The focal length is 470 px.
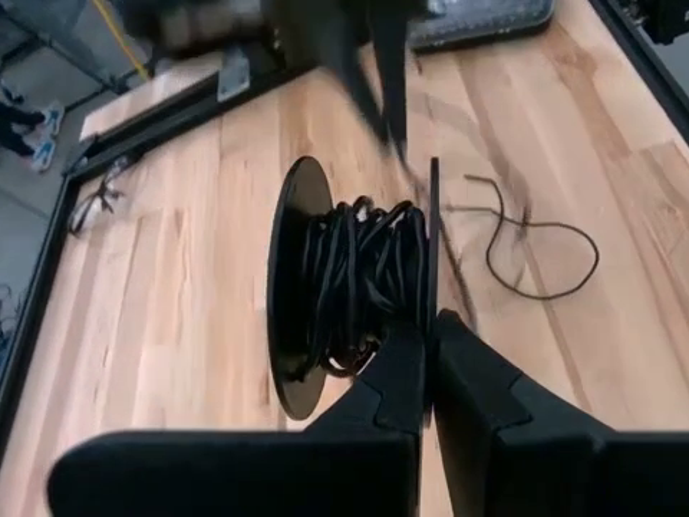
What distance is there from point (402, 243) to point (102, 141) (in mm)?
751

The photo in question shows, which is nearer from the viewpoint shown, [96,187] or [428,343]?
[428,343]

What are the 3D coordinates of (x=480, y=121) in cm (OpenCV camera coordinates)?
(13.2, -13.3, 44.1)

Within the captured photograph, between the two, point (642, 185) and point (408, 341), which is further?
point (642, 185)

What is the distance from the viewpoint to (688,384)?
0.875 feet

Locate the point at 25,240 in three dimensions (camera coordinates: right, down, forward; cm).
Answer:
(-152.9, -8.6, 234.1)

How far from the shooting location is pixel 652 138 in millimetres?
351

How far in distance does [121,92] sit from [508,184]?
2632 millimetres

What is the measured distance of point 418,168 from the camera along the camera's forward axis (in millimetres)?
450

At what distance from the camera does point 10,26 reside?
9.527ft

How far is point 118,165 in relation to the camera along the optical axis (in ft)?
2.27

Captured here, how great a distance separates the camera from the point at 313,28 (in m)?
0.19

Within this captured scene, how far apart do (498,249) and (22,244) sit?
2572mm

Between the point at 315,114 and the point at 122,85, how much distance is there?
2.40 meters

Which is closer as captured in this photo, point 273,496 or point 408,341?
point 273,496

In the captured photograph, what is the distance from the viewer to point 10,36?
2918 millimetres

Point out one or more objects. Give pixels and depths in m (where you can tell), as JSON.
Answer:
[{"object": "cord", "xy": [411, 216]}, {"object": "small black spool", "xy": [346, 293], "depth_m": 0.121}]

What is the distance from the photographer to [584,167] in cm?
36.7
